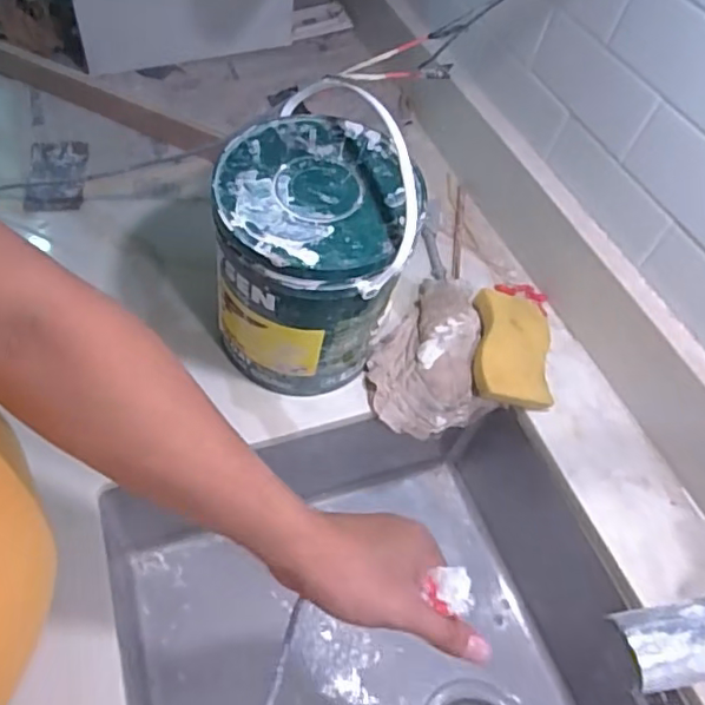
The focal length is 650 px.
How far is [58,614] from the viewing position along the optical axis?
53.2 cm

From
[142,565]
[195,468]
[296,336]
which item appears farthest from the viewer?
[142,565]

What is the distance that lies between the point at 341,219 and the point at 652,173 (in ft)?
0.961

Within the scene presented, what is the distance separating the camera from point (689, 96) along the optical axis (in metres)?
0.555

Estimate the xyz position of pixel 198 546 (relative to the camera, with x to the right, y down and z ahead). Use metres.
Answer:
(-0.181, 0.217, 0.778)

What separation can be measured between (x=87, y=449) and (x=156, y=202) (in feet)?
1.489

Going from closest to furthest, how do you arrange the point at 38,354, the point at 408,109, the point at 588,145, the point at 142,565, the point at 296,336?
the point at 38,354
the point at 296,336
the point at 588,145
the point at 142,565
the point at 408,109

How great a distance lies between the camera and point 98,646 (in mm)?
526

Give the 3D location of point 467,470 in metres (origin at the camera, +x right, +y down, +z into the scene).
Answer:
(0.131, 0.136, 0.874)

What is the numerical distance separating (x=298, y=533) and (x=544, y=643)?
1.627 feet

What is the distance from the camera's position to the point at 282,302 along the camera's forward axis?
525 mm

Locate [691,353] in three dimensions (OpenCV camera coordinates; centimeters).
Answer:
(28.3, -0.7, 63.2)

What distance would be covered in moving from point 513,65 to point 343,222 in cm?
34.4

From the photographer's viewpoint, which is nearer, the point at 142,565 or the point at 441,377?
the point at 441,377

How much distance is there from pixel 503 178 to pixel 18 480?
26.28 inches

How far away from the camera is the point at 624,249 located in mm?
667

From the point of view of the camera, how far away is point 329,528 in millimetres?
450

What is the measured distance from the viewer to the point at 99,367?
0.342 metres

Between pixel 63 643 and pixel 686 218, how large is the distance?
0.614 m

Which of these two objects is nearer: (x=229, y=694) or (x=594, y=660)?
(x=229, y=694)

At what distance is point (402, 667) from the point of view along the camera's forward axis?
77.5cm

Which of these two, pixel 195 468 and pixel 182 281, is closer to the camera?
pixel 195 468

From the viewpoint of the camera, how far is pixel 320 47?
964 millimetres
